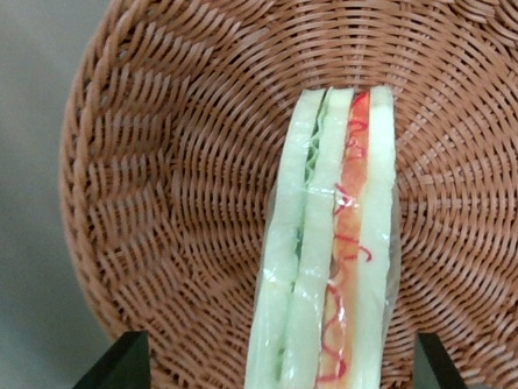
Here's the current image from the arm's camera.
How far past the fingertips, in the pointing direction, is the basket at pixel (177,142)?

It's 10.8 centimetres.

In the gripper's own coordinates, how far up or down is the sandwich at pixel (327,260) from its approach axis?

Shift 2.4 centimetres up.

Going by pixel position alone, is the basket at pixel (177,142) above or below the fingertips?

The basket at pixel (177,142) appears above the fingertips in the shot.

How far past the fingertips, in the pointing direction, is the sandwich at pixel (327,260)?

It's 1.7 centimetres.

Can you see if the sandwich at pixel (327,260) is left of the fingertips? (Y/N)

N.

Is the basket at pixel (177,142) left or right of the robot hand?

I'm going with left.

